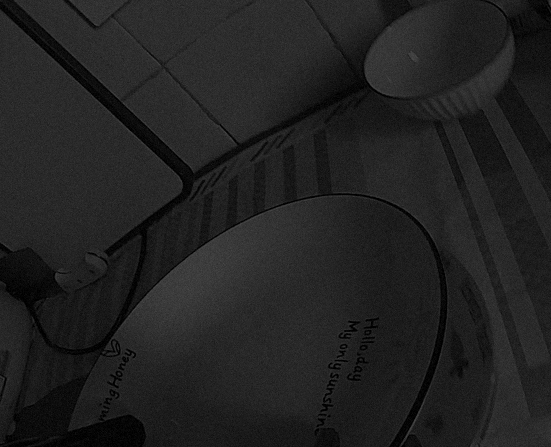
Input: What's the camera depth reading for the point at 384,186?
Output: Somewhere near 37.9 cm.
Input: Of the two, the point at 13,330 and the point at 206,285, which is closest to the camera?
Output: It looks like the point at 206,285 is nearer.
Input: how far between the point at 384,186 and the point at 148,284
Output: Close to 26.6 cm.
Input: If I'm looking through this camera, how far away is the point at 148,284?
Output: Roughly 51.0 cm.
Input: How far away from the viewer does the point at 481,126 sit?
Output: Depth: 35.8 cm.
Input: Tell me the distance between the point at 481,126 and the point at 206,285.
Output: The distance is about 23.9 cm.
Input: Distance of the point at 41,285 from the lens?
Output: Close to 64.5 cm.
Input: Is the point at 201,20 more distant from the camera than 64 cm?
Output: No.
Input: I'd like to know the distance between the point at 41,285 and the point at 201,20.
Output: Roughly 41.0 cm.
